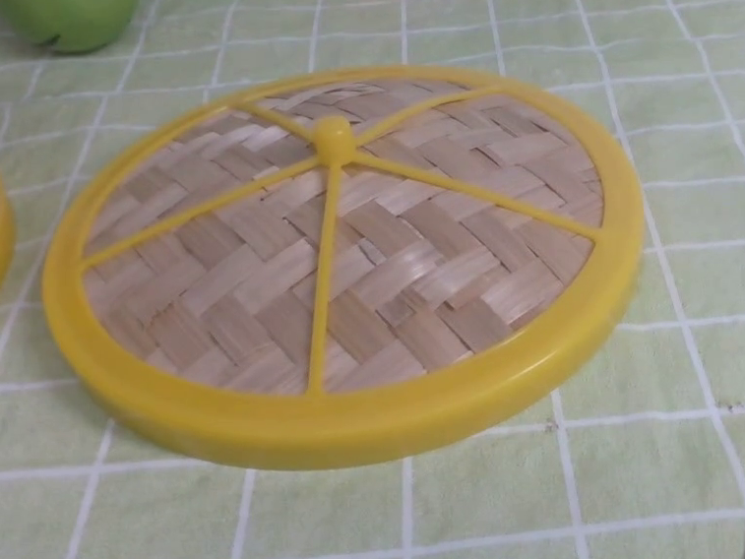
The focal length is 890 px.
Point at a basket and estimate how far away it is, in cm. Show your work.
Pixel: (299, 336)
Edge pixels: (46, 312), (642, 224)
Span in the image = sqrt((642 - 46)**2 + (312 - 224)**2) = 602 px
True span ~ 21.3 cm
Depth = focal length * true span / span in the image = 890 * 21.3 / 602 = 31.5 cm
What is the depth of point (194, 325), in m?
0.30
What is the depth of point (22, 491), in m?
0.28
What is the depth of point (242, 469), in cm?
28.2
